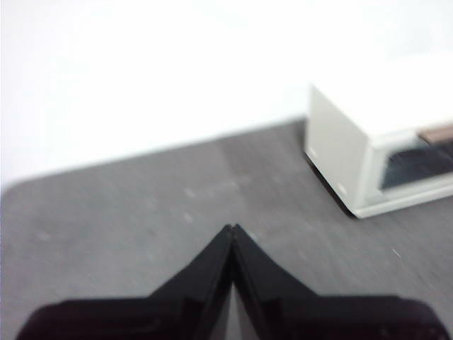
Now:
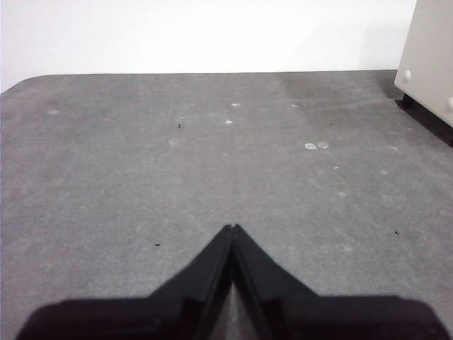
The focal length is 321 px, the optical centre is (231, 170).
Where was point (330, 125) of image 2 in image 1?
[264, 206]
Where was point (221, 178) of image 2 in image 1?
hidden
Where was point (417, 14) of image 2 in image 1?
[314, 113]
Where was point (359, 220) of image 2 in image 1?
hidden
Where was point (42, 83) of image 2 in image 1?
[18, 194]
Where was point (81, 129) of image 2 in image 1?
[73, 253]
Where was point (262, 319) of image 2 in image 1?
on the gripper
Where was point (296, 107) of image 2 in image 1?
[237, 187]
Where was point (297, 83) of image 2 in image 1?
[236, 153]
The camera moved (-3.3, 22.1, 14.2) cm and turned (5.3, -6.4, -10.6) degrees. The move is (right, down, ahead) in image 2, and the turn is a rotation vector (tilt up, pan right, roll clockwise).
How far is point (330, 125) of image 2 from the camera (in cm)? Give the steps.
In image 1: (264, 206)
Lens distortion: small
Without the rotation = (264, 206) rotated by (-5.3, 6.4, 10.6) degrees = (291, 246)
Parallax in y = 246 - 125 = 121 px
Pixels from centre = 246 - 170 = 76 px
Depth = (focal length * move down - pixels from centre * move ahead) / parallax = (321 * 22.1 - 76 * 14.2) / 121 = (7094.1 - 1079.2) / 121 = 6014.9 / 121 = 49.7 cm
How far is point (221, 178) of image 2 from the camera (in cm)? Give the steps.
In image 1: hidden, so can't triangulate
Depth by eye: about 37.5 cm
